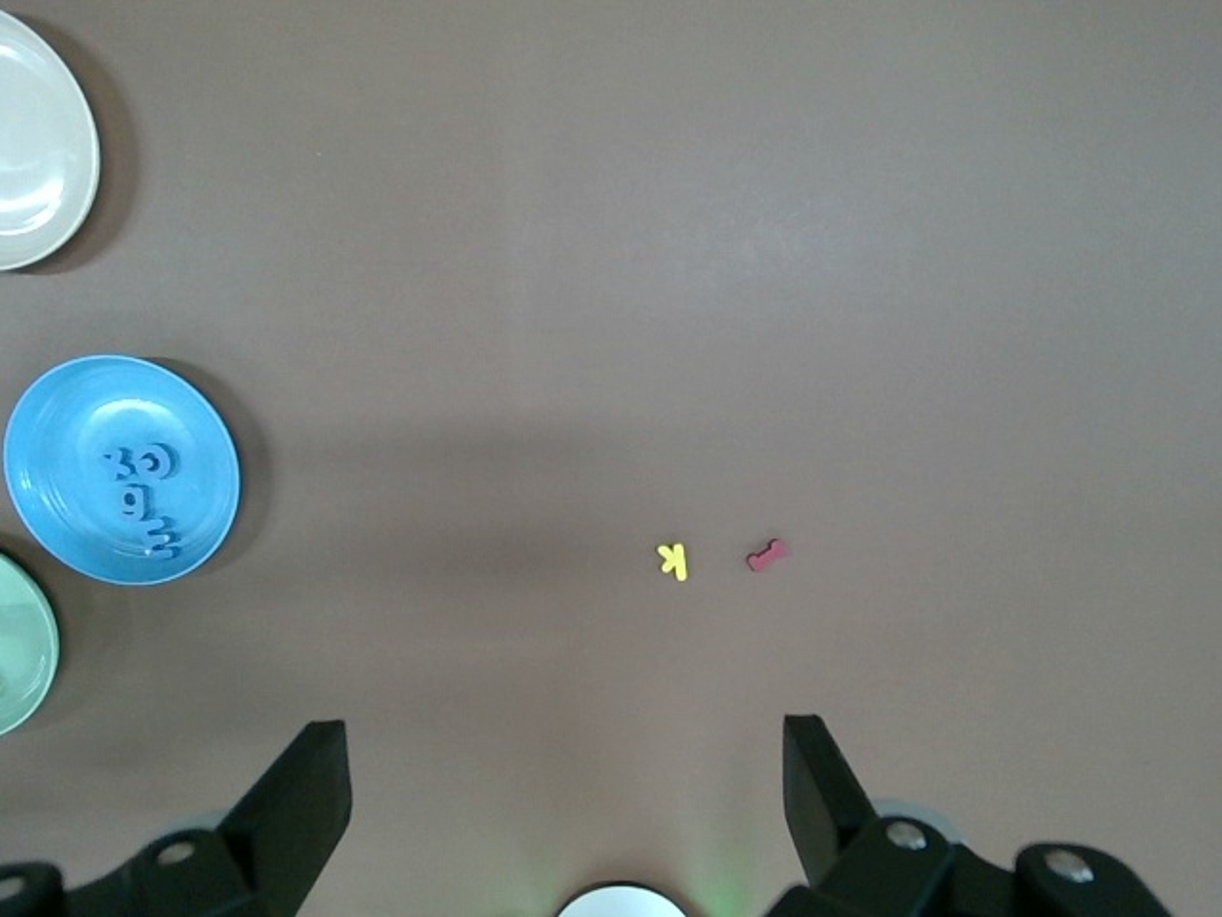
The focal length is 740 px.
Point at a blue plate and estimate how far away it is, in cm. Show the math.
Location: (121, 457)
Edge pixels: (35, 383), (209, 557)
Apparent size = sqrt((209 - 35)^2 + (557 - 383)^2) = 246 px
Actual size: about 19.8 cm
Distance from the camera = focal length * actual size / apparent size = 740 * 19.8 / 246 = 59.6 cm
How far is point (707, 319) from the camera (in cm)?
61.2
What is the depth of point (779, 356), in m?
0.616
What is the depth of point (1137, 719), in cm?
67.5
